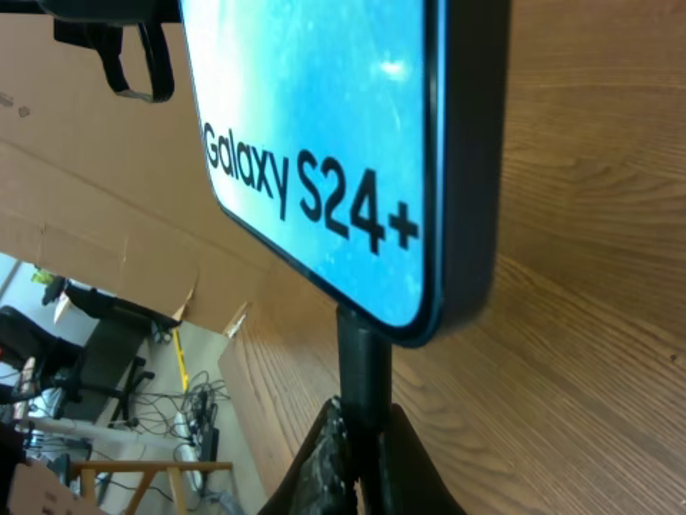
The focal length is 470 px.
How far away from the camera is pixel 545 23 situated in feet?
1.904

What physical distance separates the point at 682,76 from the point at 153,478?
7.595ft

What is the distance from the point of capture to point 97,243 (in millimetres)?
728

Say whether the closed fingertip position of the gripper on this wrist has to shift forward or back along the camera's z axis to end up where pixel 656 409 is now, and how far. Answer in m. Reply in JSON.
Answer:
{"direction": "forward", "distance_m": 0.221}

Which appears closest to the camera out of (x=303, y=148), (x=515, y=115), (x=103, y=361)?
(x=303, y=148)

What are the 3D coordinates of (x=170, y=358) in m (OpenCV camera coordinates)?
(-1.169, 0.690, 3.258)

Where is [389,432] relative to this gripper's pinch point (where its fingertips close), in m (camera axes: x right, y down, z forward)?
(0.001, -0.006, -0.019)

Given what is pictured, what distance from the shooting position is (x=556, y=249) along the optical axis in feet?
1.416

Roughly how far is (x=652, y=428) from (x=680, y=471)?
31 millimetres

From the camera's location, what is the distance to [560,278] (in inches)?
16.41

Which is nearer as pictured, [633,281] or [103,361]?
[633,281]

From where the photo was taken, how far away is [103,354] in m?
3.413

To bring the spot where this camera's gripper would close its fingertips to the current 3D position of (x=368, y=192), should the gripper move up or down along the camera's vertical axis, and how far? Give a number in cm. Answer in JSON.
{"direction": "up", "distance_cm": 4.1}

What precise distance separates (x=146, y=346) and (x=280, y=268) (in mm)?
3227

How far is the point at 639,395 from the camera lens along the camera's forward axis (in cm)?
32.7

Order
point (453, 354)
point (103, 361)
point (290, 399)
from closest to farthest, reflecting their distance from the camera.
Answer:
point (453, 354)
point (290, 399)
point (103, 361)

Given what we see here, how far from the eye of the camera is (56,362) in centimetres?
318.5

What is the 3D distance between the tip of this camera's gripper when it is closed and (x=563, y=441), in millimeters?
331

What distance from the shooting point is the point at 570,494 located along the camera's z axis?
0.337m

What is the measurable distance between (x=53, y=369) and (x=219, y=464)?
1.598 metres

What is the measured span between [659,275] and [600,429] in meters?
0.130

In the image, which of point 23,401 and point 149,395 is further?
point 149,395

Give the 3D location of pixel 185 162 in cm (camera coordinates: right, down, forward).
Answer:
(-24.5, -14.9, 74.2)

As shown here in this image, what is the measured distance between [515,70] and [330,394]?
48.3 cm

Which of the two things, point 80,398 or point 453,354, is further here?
point 80,398

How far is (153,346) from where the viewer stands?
3.601m

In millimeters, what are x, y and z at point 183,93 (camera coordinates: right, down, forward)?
(-237, -246, 709)
